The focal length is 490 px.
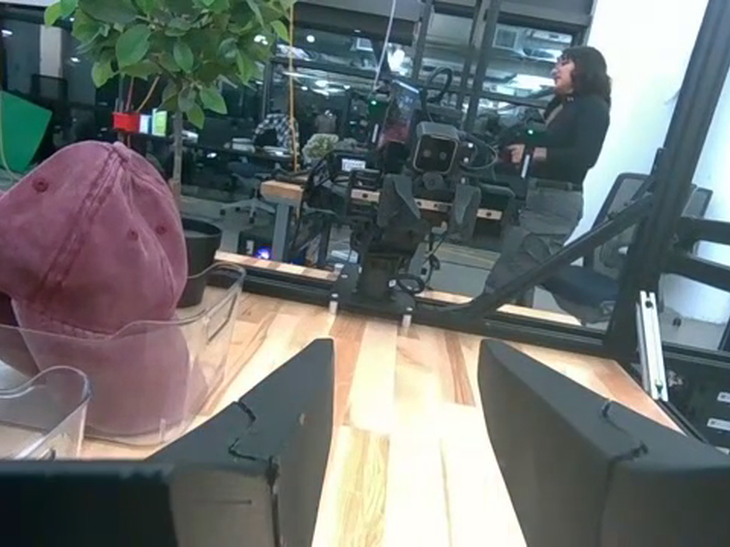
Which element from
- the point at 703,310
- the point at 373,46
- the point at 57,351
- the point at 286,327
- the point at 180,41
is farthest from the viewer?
the point at 373,46

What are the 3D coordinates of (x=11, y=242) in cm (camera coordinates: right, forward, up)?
(-22.8, 31.5, 2.0)

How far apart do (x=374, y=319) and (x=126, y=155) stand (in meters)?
0.42

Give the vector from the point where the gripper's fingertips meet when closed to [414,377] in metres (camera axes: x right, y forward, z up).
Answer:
(0.045, 0.445, -0.097)

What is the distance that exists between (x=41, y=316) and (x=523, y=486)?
0.35 m

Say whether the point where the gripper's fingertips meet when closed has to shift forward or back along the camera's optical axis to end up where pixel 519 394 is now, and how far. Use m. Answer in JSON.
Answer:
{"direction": "back", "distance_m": 0.025}

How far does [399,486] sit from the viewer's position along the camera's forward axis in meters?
0.38

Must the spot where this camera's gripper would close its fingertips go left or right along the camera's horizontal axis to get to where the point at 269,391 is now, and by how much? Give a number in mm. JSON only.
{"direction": "left", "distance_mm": 25}

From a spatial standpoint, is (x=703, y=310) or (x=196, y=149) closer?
(x=703, y=310)

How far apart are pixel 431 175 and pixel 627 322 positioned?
371mm

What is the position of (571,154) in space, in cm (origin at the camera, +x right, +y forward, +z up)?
(92.8, 221.6, 53.8)

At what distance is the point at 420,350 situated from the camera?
635 mm

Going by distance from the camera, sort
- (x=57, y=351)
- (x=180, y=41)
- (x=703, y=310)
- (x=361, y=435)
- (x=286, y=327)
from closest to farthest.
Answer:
(x=57, y=351) → (x=361, y=435) → (x=180, y=41) → (x=286, y=327) → (x=703, y=310)

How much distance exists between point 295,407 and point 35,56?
5549 mm

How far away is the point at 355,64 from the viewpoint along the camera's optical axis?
4.34 metres

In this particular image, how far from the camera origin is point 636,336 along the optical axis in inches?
26.67

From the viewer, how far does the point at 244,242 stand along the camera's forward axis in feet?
8.72

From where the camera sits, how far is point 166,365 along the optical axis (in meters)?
0.37

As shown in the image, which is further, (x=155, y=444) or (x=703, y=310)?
(x=703, y=310)

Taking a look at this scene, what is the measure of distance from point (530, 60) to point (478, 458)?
4.78 m

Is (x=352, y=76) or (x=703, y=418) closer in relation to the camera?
(x=703, y=418)

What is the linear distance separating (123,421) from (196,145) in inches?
180.01

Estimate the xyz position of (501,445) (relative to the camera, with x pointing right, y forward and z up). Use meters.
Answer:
(0.026, 0.092, -0.033)

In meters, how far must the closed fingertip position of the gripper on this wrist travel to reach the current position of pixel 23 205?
0.32

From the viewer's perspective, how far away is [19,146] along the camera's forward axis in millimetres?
4524

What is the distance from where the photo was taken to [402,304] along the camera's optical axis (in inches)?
28.44

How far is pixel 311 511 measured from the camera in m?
0.08
